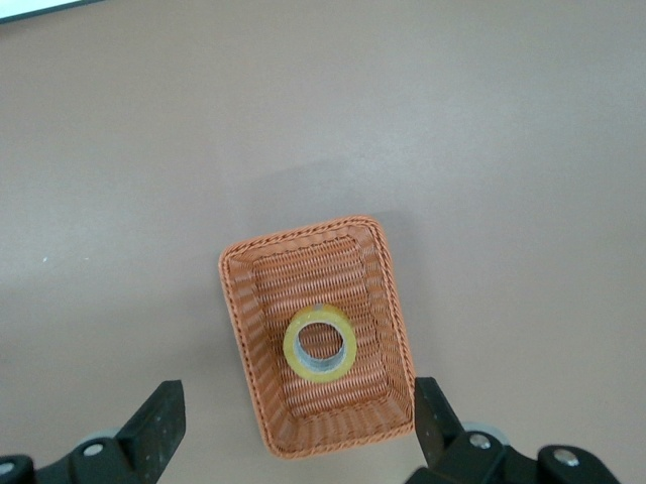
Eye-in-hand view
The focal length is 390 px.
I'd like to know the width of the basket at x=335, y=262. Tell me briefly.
Best guess: 24.2 cm.
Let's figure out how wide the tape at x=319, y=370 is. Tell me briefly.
Around 11.1 cm across.
